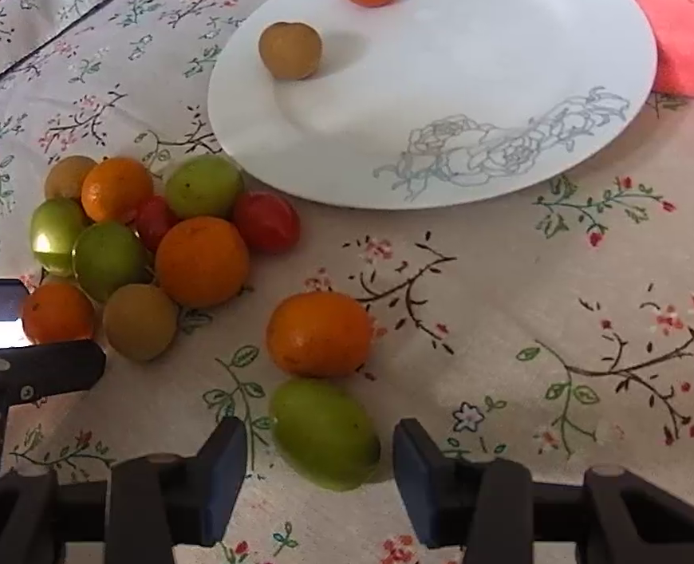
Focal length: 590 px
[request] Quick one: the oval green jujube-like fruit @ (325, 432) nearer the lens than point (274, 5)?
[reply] yep
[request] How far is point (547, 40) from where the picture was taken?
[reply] Somewhere near 24.6cm.
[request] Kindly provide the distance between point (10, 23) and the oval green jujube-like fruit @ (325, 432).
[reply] About 39.2cm.
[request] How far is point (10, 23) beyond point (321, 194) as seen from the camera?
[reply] My estimate is 14.1cm.
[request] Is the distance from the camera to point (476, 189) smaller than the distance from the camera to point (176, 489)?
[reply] nope
